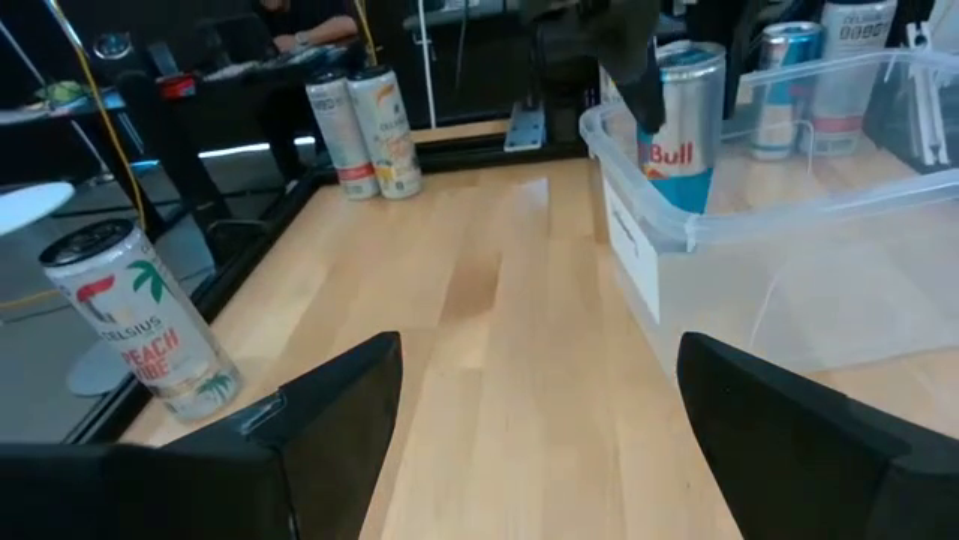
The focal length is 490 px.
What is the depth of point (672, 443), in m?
0.30
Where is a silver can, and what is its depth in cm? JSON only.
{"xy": [327, 92], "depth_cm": 55.9}
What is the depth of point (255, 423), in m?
0.07
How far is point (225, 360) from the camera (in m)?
0.38
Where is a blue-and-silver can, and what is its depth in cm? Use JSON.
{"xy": [678, 150], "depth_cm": 30.4}
